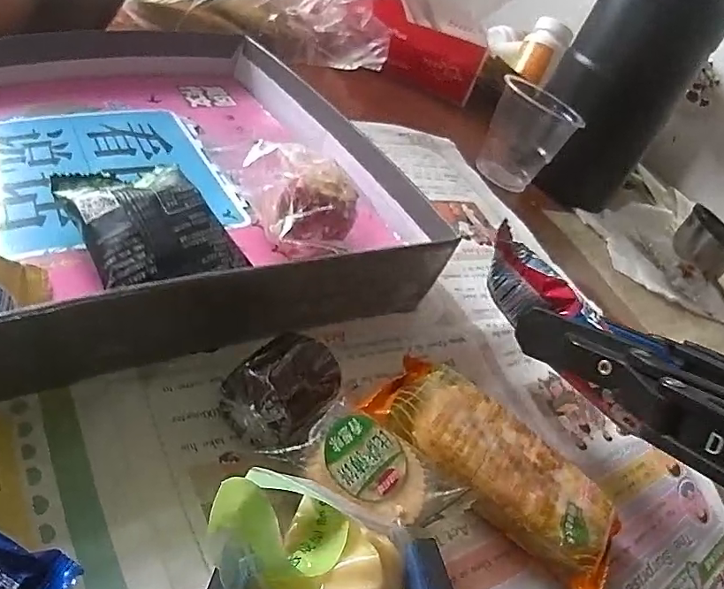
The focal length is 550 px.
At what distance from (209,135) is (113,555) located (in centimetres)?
21.9

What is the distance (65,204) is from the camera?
0.177m

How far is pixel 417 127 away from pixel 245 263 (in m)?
0.277

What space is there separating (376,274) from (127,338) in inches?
3.63

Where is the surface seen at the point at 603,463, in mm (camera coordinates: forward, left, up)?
(219, -109, -71)

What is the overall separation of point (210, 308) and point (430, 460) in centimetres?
8.3

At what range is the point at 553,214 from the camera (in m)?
0.406

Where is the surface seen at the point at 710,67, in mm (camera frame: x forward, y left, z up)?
(599, -473, 342)

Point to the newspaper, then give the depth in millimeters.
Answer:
(658, 541), 199 millimeters

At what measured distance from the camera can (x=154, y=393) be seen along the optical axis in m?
0.161

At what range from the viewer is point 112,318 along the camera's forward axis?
140 mm

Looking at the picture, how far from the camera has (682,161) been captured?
723 millimetres

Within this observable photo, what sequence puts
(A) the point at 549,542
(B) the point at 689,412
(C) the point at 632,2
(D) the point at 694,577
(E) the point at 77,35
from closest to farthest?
1. (B) the point at 689,412
2. (A) the point at 549,542
3. (D) the point at 694,577
4. (E) the point at 77,35
5. (C) the point at 632,2

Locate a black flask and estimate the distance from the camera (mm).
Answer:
[649,64], 353 mm

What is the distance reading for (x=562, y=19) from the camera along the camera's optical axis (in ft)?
2.777

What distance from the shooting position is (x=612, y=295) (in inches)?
13.75

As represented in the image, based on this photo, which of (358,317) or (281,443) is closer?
(281,443)

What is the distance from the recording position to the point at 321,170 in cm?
21.3

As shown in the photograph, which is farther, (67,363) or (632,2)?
(632,2)
